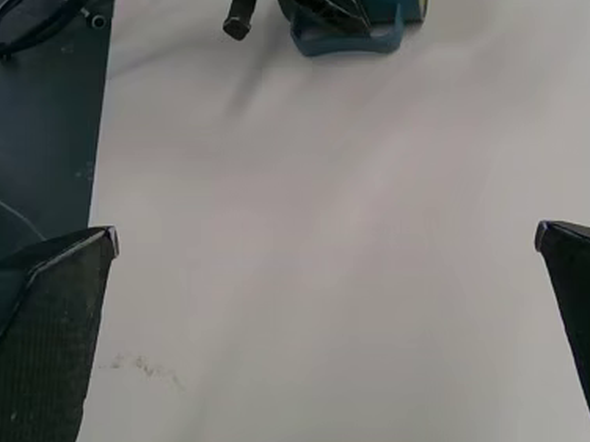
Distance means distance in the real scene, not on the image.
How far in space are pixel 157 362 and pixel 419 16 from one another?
262mm

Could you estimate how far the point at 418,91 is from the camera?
1.232 feet

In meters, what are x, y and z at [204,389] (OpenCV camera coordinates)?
(-0.039, 0.072, 0.270)

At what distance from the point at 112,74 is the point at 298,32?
0.150 m

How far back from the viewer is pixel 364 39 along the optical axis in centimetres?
38.7

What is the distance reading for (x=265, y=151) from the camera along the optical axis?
36.8 cm

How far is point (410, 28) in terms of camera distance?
416mm

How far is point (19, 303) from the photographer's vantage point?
70 millimetres

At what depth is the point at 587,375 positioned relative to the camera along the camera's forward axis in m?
0.089

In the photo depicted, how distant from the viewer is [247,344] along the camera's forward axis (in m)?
0.280

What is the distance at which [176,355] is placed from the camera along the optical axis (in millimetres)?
284

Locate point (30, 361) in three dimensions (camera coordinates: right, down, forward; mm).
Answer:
(-30, 16, 71)

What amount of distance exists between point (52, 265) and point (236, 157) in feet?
0.964

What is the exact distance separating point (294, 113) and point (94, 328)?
0.994 ft

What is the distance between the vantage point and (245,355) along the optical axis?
27.7cm

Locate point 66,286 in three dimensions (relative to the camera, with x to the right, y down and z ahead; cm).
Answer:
(-3.0, 0.9, 8.3)
